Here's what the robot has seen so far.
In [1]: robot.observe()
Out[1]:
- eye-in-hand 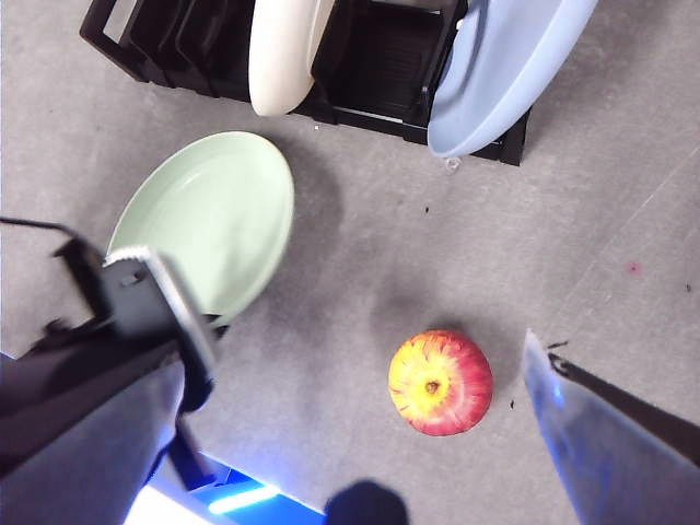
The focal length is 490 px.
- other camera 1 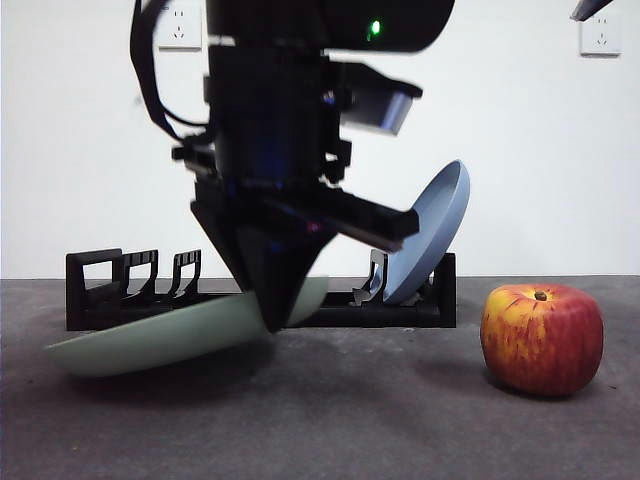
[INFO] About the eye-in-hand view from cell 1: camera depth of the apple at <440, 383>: 33 cm
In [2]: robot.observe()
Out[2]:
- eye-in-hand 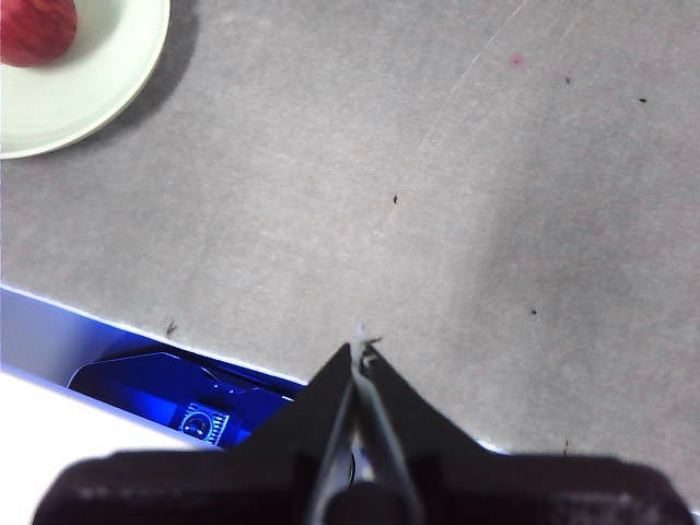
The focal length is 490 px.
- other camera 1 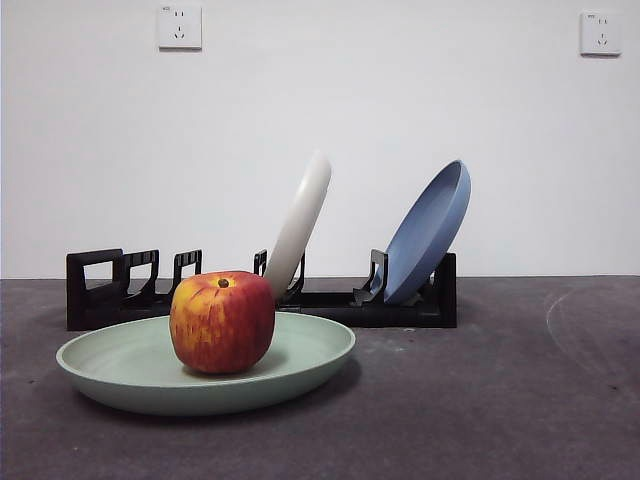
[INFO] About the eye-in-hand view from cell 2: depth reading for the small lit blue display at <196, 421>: 86 cm
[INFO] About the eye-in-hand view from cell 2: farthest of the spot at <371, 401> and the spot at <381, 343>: the spot at <381, 343>
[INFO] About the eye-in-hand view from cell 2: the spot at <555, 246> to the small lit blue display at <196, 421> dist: 74 cm
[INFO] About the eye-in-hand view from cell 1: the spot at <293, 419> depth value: 41 cm
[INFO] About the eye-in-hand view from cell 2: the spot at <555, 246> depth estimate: 32 cm
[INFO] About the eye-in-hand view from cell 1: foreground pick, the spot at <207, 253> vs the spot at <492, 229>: the spot at <492, 229>
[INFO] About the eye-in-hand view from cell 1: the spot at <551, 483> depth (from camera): 35 cm
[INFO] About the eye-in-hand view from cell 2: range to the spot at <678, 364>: 31 cm
